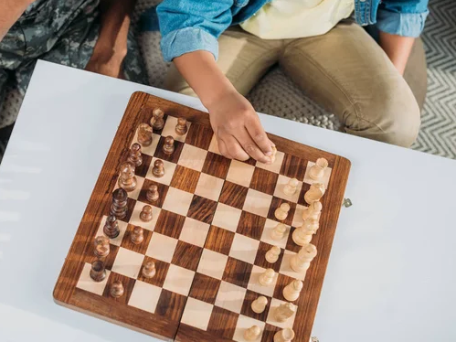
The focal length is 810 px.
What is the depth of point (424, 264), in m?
1.115
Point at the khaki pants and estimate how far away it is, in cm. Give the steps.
Location: (332, 78)
Edge pixels: (173, 65), (423, 100)
Apparent size = sqrt((423 - 173)**2 + (100 - 65)**2) = 252 px
Real size ~ 43.0 cm
Distance = focal length * real size / apparent size = 810 * 43.0 / 252 = 138.2 cm
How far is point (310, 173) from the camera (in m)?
1.116
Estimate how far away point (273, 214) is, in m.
1.096
